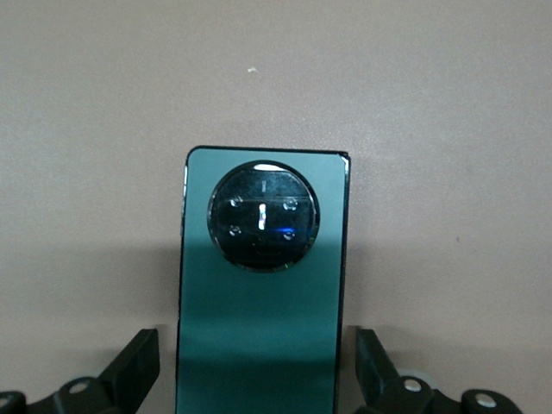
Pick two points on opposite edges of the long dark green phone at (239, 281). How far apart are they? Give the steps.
True size ≈ 6.8 cm
Opposite edges: (181, 279), (342, 285)
Size in the image = √((342 − 181)² + (285 − 279)²) = 161 px
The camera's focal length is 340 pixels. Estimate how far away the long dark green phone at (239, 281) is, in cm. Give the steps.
Depth = focal length × true size / size in the image = 340 × 6.8 / 161 = 14.4 cm
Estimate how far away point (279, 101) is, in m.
0.15
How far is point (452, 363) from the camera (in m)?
0.15
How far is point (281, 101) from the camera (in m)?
0.15
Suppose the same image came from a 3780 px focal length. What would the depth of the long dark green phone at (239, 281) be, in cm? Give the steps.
Depth = focal length × true size / size in the image = 3780 × 6.8 / 161 = 159.7 cm
